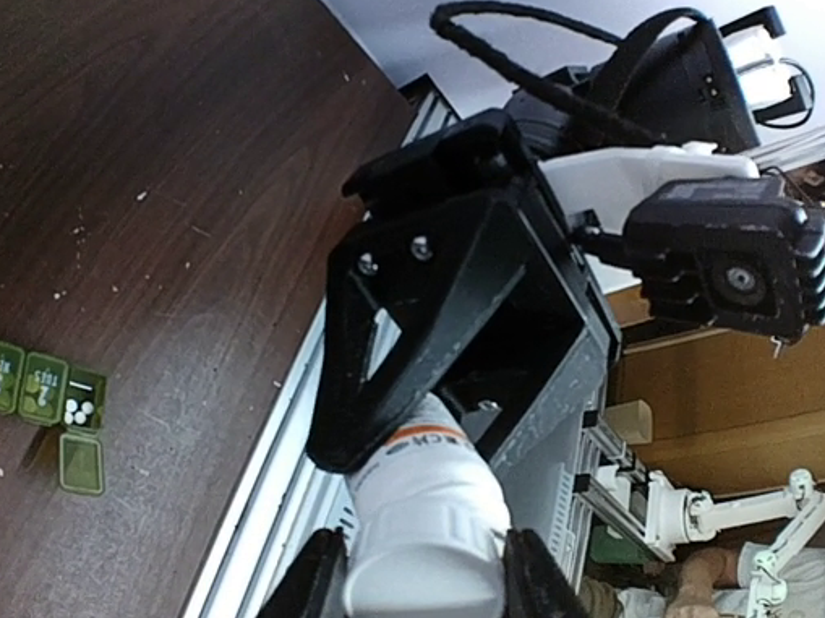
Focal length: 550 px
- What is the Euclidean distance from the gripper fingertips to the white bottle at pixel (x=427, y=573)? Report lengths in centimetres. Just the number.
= 1.3
